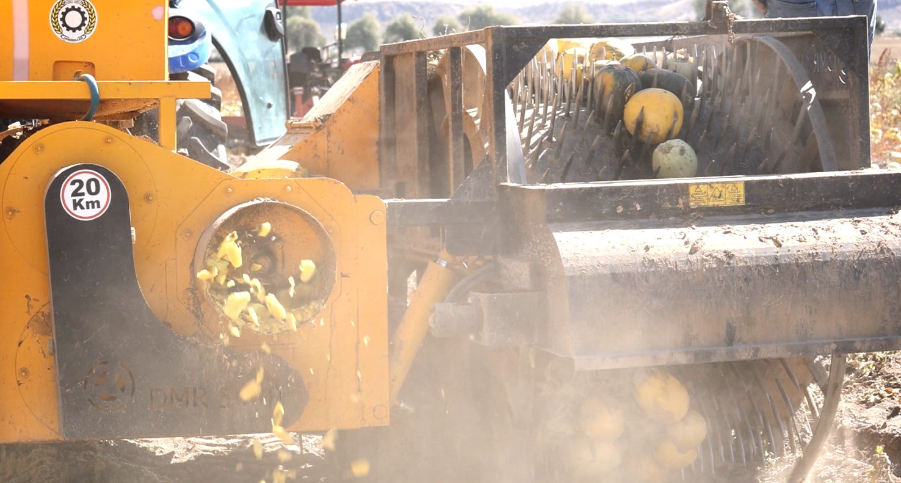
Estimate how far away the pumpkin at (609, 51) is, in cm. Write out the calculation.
Endpoints: (589, 49), (635, 50)
Physical size ≈ 22.4 cm
Apparent size = √((635 − 589)² + (50 − 49)²) = 46 px
Focal length ≈ 2060 px
Depth = focal length × physical size / apparent size = 2060 × 22.4 / 46 = 1003.1 cm
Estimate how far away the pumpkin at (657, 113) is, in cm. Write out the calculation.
Endpoints: (622, 116), (683, 116)
Physical size ≈ 24.9 cm
Apparent size = 683 − 622 = 61 px
Depth = focal length × physical size / apparent size = 2060 × 24.9 / 61 = 840.9 cm
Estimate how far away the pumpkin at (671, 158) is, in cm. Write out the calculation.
Endpoints: (651, 159), (697, 159)
Physical size ≈ 18.3 cm
Apparent size = 697 − 651 = 46 px
Depth = focal length × physical size / apparent size = 2060 × 18.3 / 46 = 819.5 cm
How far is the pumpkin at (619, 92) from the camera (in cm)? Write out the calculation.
Endpoints: (614, 63), (614, 122)
Physical size ≈ 25.0 cm
Apparent size = 122 − 63 = 59 px
Depth = focal length × physical size / apparent size = 2060 × 25.0 / 59 = 872.9 cm
